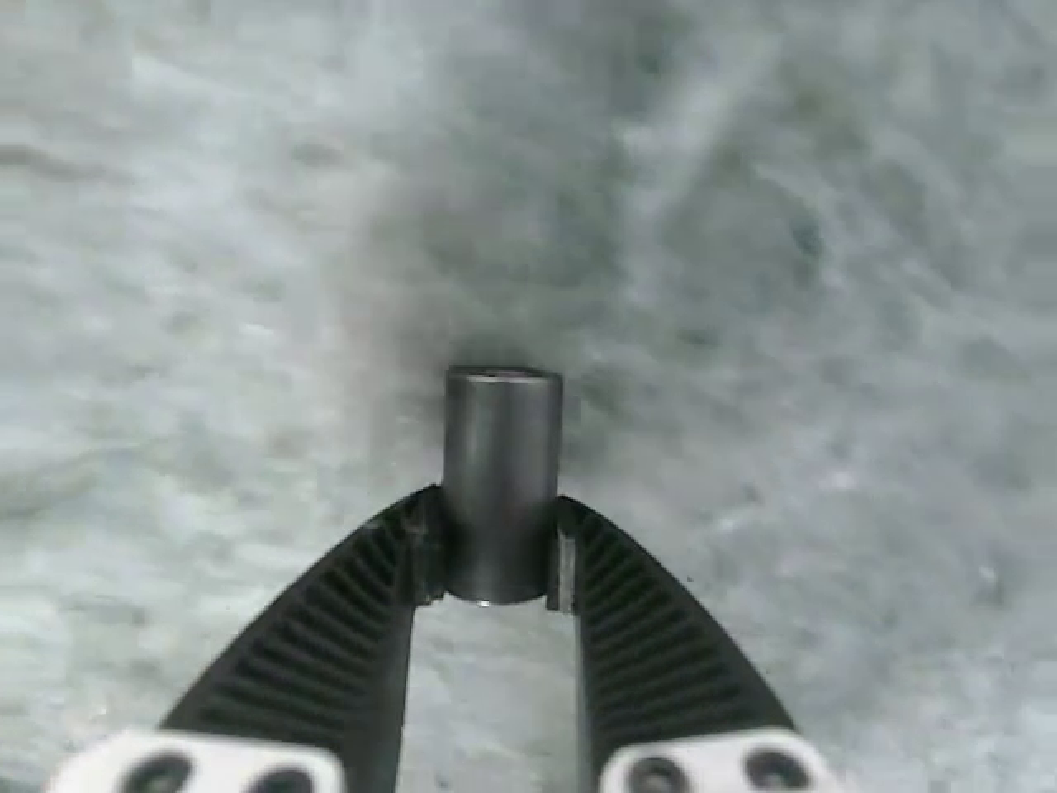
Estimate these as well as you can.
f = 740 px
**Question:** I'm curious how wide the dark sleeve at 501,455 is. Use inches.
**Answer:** 0.7 in

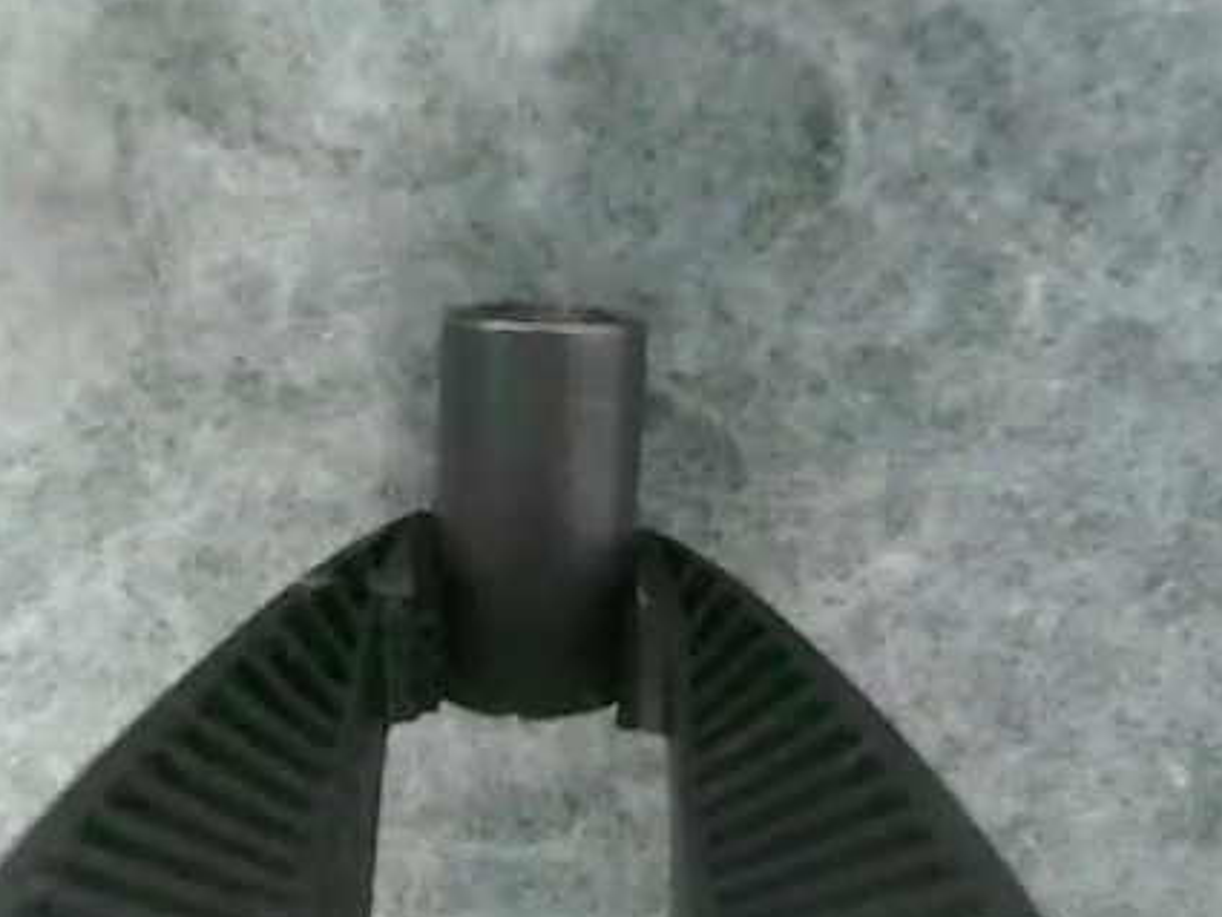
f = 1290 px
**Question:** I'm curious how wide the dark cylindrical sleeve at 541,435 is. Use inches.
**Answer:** 0.7 in

